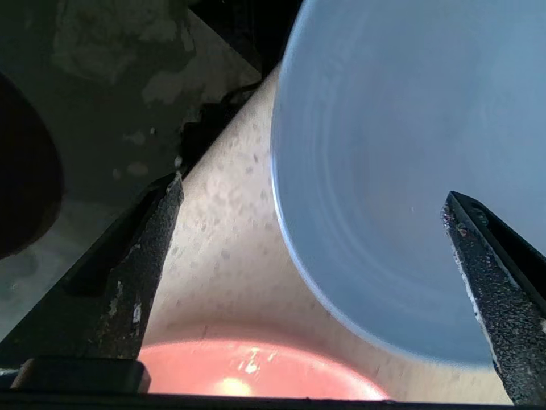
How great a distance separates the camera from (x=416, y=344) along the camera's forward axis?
0.179 meters

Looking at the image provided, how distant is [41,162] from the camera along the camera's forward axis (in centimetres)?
14.9

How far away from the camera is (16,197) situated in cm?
15.2

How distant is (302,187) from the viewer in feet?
0.495

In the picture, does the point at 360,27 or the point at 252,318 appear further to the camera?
the point at 252,318

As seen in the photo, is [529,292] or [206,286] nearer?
[529,292]

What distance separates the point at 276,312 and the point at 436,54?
5.05 inches

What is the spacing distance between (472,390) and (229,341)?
0.481 feet

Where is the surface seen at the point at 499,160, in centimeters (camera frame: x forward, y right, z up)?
(15.2, 9.4, 1.9)

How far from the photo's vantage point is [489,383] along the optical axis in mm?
210

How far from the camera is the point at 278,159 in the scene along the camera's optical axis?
14.5cm

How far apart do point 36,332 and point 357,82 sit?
12.4cm

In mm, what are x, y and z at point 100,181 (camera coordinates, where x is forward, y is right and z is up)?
(153, -71, 9)

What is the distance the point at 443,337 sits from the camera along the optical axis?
181mm

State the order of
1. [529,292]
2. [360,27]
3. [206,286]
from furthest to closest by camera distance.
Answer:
[206,286] → [360,27] → [529,292]

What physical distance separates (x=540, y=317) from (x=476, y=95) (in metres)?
0.098

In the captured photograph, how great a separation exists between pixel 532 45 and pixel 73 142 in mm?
177

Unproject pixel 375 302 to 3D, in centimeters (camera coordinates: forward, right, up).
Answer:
(17.4, 4.8, -4.6)

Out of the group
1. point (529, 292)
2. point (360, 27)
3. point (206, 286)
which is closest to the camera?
point (529, 292)

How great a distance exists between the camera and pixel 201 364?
0.617 feet

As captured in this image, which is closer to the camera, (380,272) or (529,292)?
(529,292)

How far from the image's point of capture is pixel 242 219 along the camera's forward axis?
15.9cm

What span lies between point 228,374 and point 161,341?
4.2 centimetres
